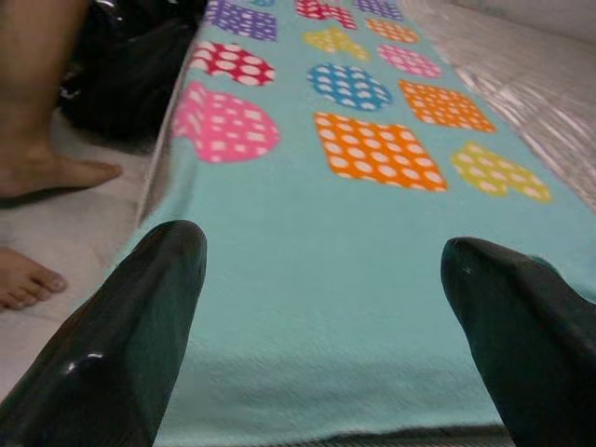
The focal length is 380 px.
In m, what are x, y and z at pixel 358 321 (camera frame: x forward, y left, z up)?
(0.256, -0.037, -0.066)

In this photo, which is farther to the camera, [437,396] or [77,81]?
[77,81]

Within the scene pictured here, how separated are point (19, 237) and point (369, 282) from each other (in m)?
0.776

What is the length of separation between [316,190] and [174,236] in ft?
0.879

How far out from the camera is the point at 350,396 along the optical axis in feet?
0.771

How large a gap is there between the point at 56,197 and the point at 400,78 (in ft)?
2.455

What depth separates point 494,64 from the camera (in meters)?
0.868

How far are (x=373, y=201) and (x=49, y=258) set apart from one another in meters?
0.682

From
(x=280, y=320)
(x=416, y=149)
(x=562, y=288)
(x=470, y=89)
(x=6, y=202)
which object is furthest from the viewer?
(x=6, y=202)

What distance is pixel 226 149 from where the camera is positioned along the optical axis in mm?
362

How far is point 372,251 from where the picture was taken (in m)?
0.308

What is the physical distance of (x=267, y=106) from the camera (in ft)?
1.462

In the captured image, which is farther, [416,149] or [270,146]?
[416,149]

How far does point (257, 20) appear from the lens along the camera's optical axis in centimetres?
65.5

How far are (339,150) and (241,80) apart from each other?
0.167 metres

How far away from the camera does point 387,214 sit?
0.349 m

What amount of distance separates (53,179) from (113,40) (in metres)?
0.449

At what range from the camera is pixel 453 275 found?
0.316 ft

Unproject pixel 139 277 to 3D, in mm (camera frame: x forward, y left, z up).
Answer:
(68, 30, -10)

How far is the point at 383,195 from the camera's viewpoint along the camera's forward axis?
1.213 ft

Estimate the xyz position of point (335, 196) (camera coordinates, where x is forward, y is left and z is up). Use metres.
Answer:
(0.350, -0.030, 0.024)

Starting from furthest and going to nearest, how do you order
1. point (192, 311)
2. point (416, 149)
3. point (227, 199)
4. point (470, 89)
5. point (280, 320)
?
point (470, 89), point (416, 149), point (227, 199), point (280, 320), point (192, 311)

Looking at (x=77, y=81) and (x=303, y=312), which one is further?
(x=77, y=81)
